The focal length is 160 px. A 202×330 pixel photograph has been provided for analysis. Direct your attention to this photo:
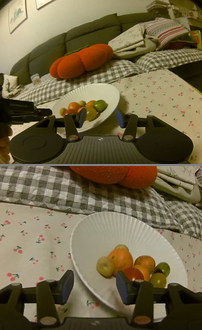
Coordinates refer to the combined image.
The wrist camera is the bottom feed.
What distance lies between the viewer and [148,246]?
0.31 m

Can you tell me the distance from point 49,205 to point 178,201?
49.1cm

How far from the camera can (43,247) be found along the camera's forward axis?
235 millimetres

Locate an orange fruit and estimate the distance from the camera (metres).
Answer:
(120, 258), 0.231 metres

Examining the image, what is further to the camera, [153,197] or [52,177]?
[153,197]

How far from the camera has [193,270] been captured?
34.7 cm

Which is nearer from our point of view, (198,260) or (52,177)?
(52,177)

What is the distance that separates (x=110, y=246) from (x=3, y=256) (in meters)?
0.18

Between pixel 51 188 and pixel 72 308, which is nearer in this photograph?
pixel 72 308

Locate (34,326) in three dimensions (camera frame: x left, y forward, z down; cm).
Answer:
(2.7, 5.6, 3.3)

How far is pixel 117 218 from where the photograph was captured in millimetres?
309

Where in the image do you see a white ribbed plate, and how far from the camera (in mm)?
(129,231), 312 mm

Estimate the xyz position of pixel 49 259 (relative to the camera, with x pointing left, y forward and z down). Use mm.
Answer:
(76, 226, 17)

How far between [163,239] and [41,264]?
0.782 feet

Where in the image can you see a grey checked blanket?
[0, 173]

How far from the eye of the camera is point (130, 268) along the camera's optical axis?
21.3cm

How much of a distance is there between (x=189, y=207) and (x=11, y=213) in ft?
1.87

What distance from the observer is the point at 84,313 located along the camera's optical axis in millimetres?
194

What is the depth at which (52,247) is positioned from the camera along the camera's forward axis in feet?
0.80

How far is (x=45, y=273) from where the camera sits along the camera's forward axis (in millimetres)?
208
